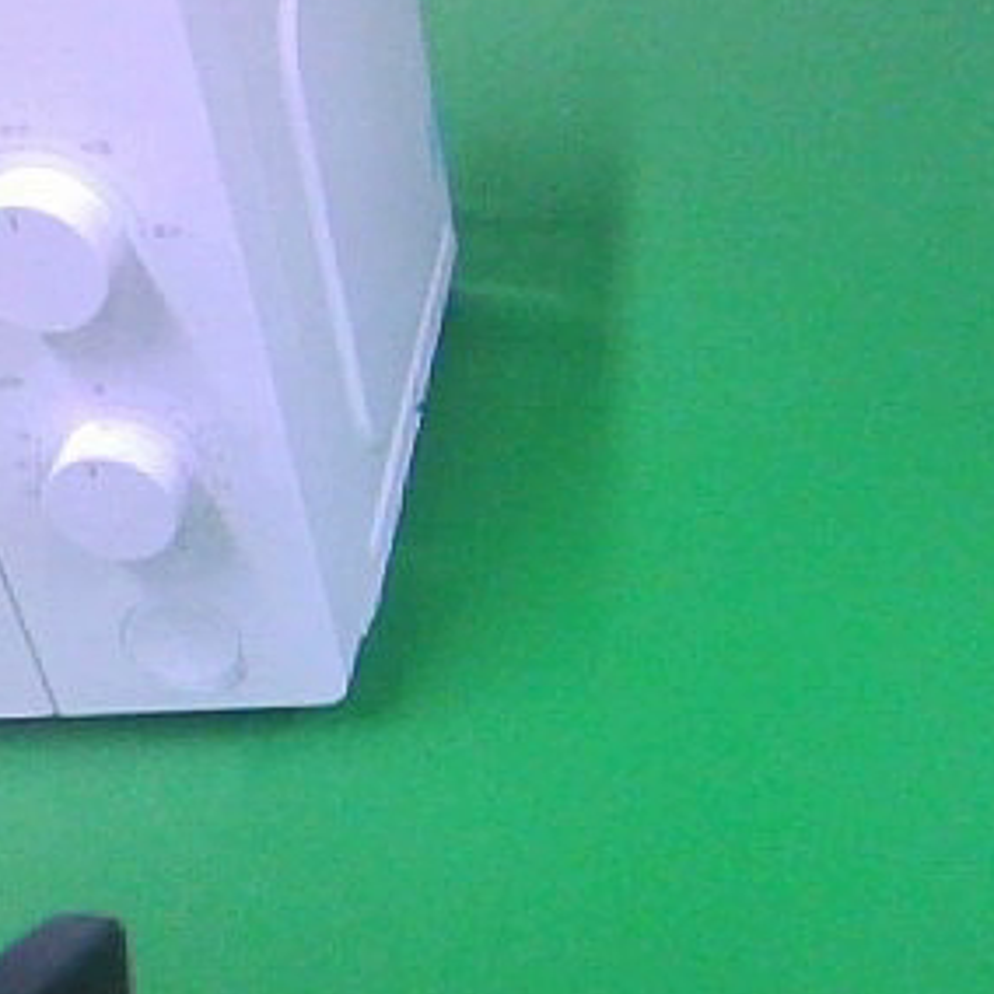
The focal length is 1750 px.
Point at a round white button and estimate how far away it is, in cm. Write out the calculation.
Location: (36, 239)
Opposite edges: (5, 320), (77, 176)
Span in pixels = sqrt((77 - 5)^2 + (320 - 176)^2) = 161 px
Actual span ≈ 4.0 cm
Depth = focal length * actual span / span in pixels = 1750 * 4.0 / 161 = 43.5 cm
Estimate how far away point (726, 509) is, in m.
0.629
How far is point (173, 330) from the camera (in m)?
0.447
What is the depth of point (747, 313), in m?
0.727
